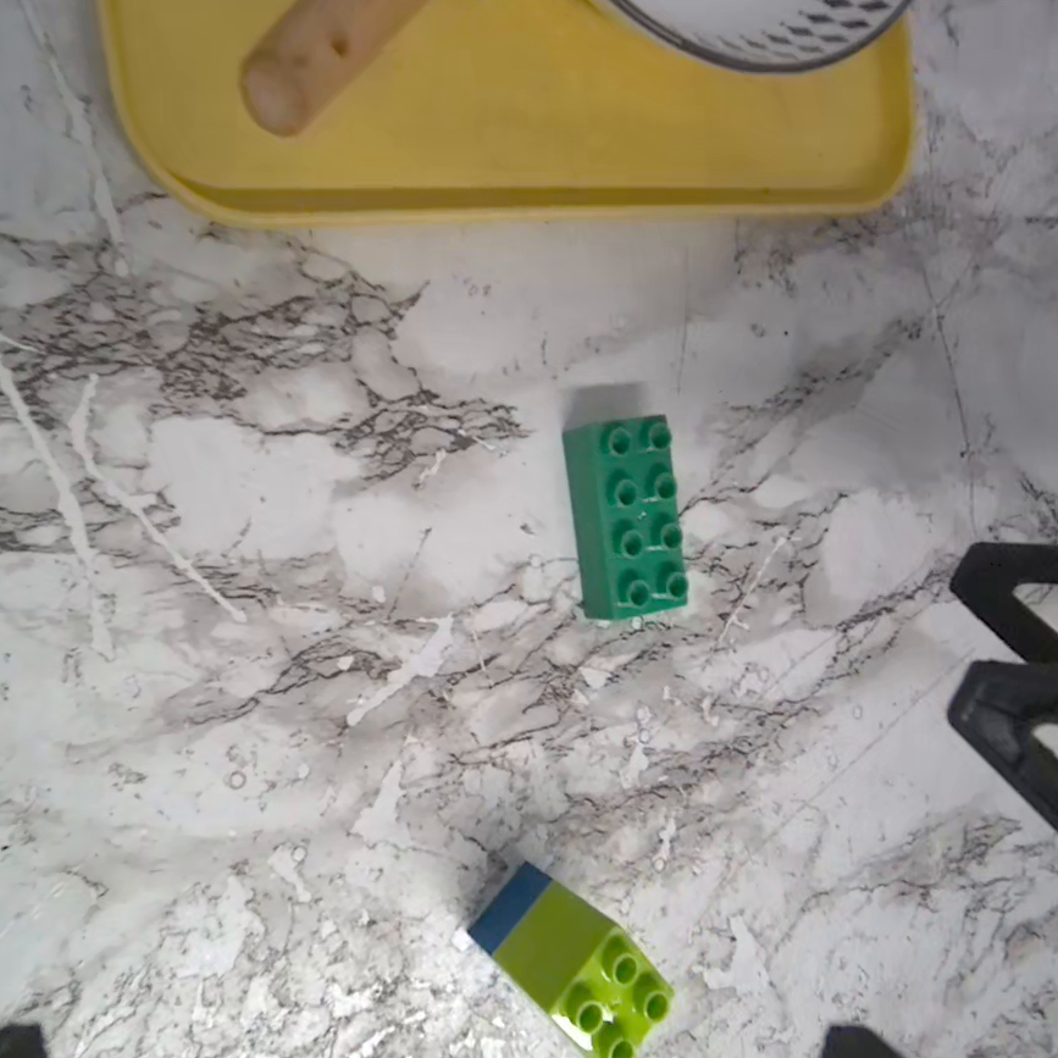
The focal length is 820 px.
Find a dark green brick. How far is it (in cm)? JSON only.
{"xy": [616, 457], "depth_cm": 26.8}
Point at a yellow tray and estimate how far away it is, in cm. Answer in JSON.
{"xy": [519, 106], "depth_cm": 27.1}
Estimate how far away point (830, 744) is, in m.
0.333
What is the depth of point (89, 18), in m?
0.227
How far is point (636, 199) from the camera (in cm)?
29.0
